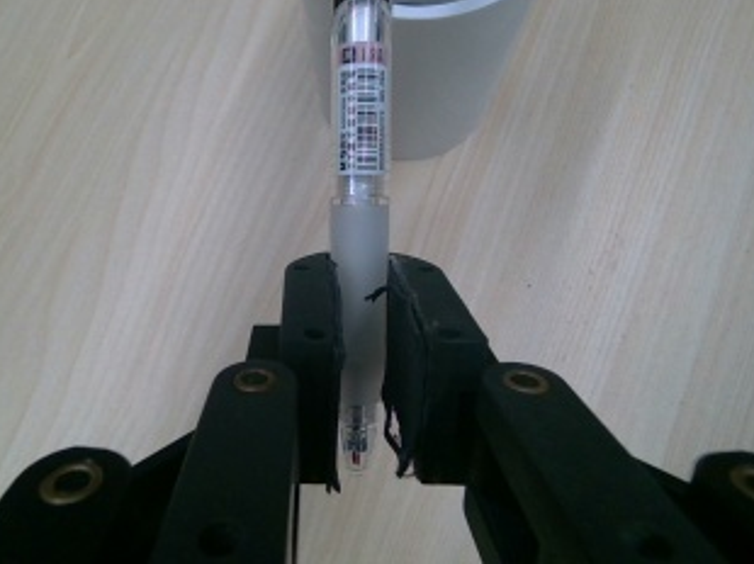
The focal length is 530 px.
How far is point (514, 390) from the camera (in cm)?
7.1
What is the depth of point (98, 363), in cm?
23.7
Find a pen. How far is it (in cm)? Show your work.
Position in the image: (361, 13)
Opposite edges: (332, 226), (387, 226)
Apparent size = 387 - 332 = 55 px
Real size: about 1.0 cm
Distance from the camera = focal length * real size / apparent size = 530 * 1.0 / 55 = 9.6 cm
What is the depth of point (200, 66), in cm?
26.8
